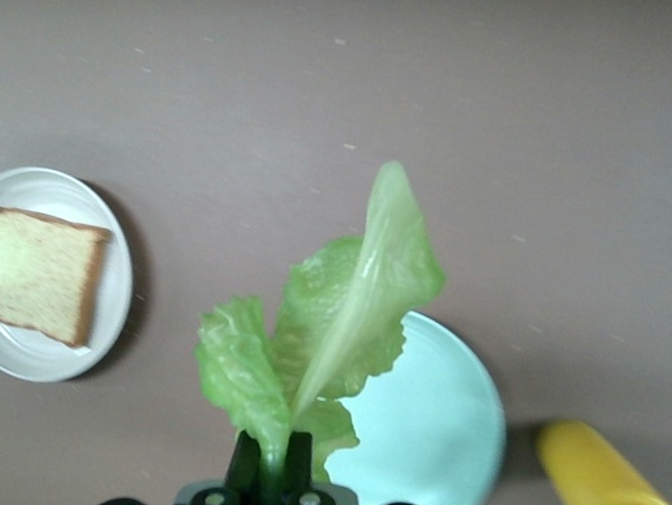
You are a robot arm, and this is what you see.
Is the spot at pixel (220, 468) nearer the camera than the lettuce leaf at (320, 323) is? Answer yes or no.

No

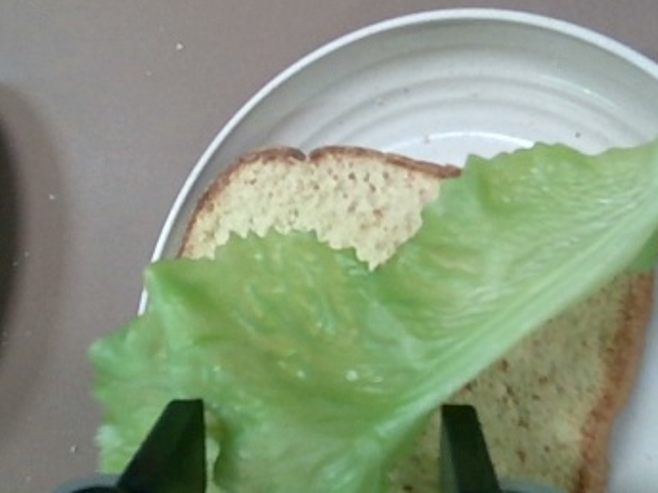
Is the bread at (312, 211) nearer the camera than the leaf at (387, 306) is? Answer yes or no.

No

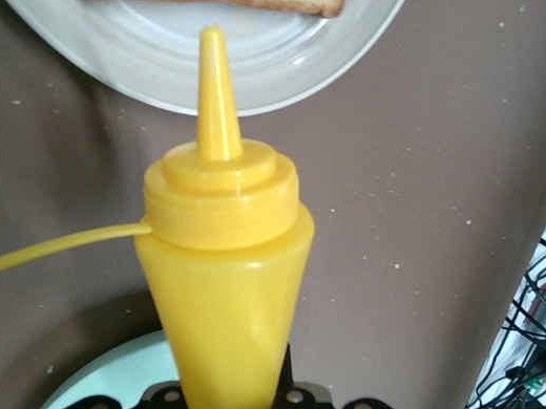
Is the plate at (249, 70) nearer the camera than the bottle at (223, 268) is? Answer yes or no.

No

